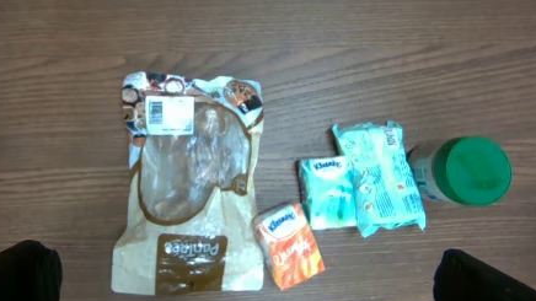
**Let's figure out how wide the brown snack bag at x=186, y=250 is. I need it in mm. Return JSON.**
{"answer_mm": 129}

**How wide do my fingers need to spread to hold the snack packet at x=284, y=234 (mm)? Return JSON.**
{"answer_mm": 53}

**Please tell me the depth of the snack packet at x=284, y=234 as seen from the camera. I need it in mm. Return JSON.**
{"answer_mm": 401}

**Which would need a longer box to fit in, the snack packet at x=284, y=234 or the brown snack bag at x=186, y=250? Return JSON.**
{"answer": "brown snack bag"}

